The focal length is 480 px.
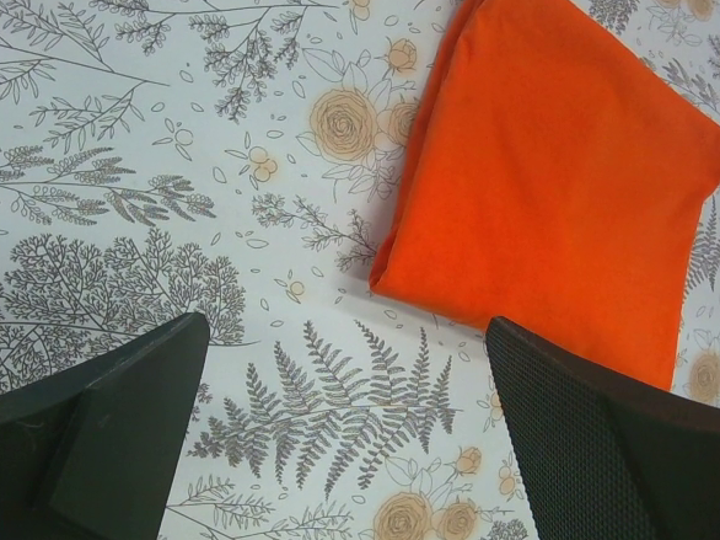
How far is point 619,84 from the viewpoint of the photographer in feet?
0.992

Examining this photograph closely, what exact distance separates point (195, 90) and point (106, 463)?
19.2 centimetres

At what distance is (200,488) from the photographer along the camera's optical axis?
24.2cm

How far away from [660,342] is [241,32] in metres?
0.318

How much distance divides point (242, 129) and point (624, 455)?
0.716 feet

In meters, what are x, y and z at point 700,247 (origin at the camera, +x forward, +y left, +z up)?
(0.390, -0.274, 0.018)

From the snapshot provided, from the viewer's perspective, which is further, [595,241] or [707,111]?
[707,111]

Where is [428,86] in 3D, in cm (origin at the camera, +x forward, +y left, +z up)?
(28.1, -4.0, 10.7)

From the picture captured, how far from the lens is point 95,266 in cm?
21.8

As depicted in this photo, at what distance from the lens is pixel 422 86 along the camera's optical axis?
28.2 centimetres

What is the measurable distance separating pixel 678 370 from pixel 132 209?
0.412 m

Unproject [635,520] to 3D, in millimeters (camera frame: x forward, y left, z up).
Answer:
(73, -42, -38)

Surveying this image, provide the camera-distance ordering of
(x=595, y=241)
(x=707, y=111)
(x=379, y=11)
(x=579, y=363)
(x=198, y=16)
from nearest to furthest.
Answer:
(x=579, y=363)
(x=198, y=16)
(x=379, y=11)
(x=595, y=241)
(x=707, y=111)

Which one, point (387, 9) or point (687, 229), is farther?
point (687, 229)

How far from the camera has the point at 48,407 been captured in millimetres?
75

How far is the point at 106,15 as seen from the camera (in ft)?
0.704

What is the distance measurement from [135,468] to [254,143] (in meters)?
0.179

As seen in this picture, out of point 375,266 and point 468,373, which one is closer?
point 375,266

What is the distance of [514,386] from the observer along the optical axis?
126 millimetres

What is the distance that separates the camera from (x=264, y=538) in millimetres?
257

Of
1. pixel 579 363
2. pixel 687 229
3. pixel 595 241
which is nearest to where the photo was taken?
pixel 579 363

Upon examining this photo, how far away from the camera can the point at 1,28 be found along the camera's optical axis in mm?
199

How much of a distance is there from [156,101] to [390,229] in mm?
137
